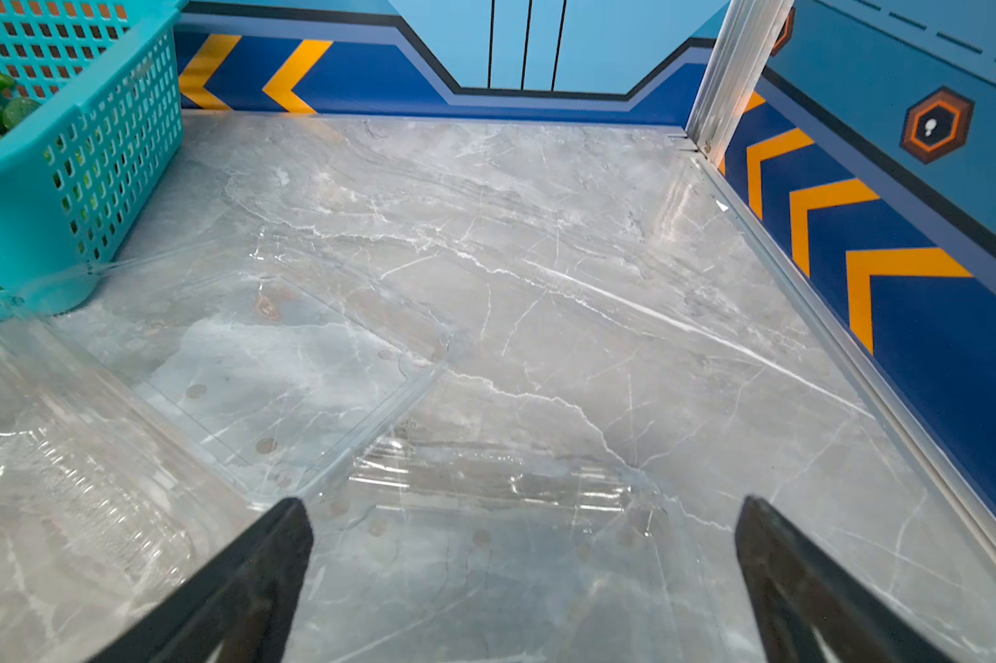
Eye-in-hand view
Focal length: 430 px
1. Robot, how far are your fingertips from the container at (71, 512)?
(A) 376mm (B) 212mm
(B)
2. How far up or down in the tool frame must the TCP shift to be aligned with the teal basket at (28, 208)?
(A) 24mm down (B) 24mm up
(B)
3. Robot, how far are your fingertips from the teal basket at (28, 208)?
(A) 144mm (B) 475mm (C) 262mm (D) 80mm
(C)
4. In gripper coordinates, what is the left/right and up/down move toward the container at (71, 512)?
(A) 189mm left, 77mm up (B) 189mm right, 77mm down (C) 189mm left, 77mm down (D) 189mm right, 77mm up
(C)
